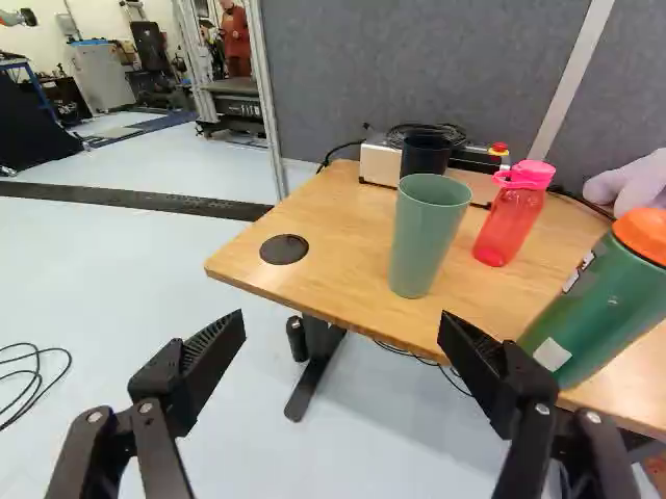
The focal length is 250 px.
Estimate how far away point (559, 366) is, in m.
0.257
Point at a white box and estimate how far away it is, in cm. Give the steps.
Pixel: (381, 163)
Opposite edges: (376, 184), (382, 146)
Span in pixels = sqrt((382 - 376)**2 + (184 - 146)**2) = 38 px
Real span ~ 9.7 cm
Depth = focal length * real span / span in pixels = 250 * 9.7 / 38 = 63.8 cm
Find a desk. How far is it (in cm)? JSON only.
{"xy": [343, 234], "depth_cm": 51.5}
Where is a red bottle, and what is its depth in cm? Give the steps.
Pixel: (508, 227)
Opposite edges: (494, 266), (528, 159)
Span in pixels = sqrt((528 - 494)**2 + (266 - 159)**2) = 112 px
Real span ~ 17.6 cm
Depth = focal length * real span / span in pixels = 250 * 17.6 / 112 = 39.3 cm
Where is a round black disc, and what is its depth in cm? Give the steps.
Pixel: (284, 250)
Opposite edges: (259, 250), (308, 250)
Span in pixels = 308 - 259 = 49 px
Real span ~ 9.4 cm
Depth = focal length * real span / span in pixels = 250 * 9.4 / 49 = 48.0 cm
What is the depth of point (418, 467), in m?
0.744
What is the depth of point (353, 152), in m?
0.853
